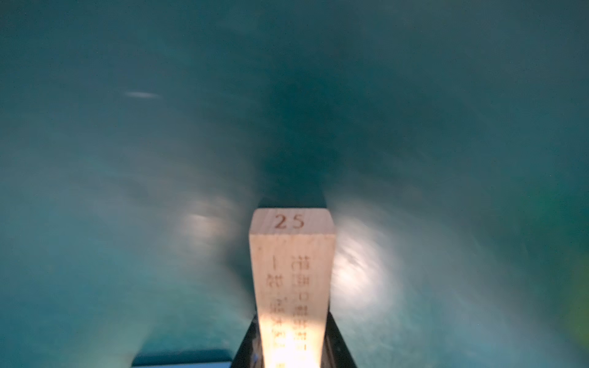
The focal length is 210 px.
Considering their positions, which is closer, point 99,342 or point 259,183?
point 259,183

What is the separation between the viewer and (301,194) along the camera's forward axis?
66 mm

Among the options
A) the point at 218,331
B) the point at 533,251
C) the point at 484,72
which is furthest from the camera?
the point at 218,331

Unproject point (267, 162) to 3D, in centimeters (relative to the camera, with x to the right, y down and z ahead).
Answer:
(-0.8, -0.8, 6.2)

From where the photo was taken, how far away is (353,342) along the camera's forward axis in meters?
0.102

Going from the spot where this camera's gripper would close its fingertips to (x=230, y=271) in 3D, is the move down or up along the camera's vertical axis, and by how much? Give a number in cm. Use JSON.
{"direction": "up", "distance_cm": 2.1}

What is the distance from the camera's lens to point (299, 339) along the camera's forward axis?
75mm

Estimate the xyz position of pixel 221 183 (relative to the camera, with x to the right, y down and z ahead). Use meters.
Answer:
(-0.022, -0.002, 0.065)

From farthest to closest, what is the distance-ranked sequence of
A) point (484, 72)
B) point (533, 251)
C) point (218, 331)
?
point (218, 331) > point (533, 251) > point (484, 72)

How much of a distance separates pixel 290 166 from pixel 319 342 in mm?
62

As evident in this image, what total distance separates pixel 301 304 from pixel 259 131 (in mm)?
53

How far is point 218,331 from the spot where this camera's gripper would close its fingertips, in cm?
3.8

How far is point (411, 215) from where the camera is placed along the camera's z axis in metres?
0.068

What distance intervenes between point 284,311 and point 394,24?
8.1 cm

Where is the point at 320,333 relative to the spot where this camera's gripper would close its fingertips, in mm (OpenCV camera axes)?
(10, -2, -21)

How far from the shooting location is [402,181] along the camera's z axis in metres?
0.063

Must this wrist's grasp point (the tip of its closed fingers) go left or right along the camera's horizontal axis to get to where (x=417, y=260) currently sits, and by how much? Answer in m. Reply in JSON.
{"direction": "right", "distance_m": 0.046}

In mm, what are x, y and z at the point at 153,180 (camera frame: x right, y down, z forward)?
(-44, -3, 65)

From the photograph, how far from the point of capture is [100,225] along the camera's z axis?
0.073 metres

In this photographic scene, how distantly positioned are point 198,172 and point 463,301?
4.49 inches

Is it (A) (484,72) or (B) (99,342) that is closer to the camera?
(A) (484,72)

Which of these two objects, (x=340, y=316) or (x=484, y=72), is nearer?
(x=484, y=72)

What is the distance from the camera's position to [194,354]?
11.0cm

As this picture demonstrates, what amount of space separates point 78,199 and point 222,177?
5.1cm

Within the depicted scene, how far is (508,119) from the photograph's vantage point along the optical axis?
0.179 feet

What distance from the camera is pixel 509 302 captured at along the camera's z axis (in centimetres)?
8.6

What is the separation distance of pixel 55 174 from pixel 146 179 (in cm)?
2.9
